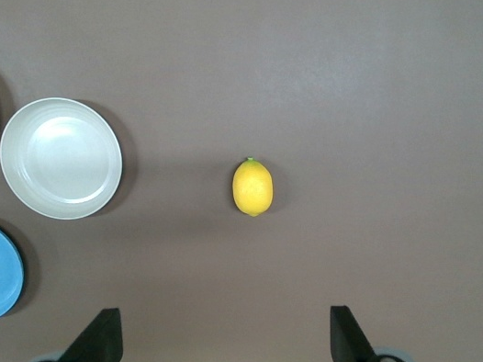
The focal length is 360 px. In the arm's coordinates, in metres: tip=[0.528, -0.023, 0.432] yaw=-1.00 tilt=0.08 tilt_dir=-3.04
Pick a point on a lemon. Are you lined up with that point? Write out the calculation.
Lemon: pixel (252, 180)
Spot straight below the gripper: (249, 175)
Gap right in the image ~ 0.006 m
Gap up in the image ~ -0.007 m
Image right, in the arm's axes = (cos(yaw), sin(yaw)) = (cos(-1.00), sin(-1.00)) = (0.540, -0.841)
Image up, in the arm's axes = (-sin(yaw), cos(yaw)) = (0.841, 0.540)
Move = gap right * image right + gap up * image up = 0.006 * (0.540, -0.841) + (-0.007) * (0.841, 0.540) = (-0.003, -0.009) m
Goal = tip + move = (0.528, -0.023) + (-0.003, -0.009) = (0.525, -0.032) m
Length of the move = sqrt((-0.003)**2 + (-0.009)**2) = 0.009 m
Lined up (within 0.02 m)? 0.009 < 0.02, so yes
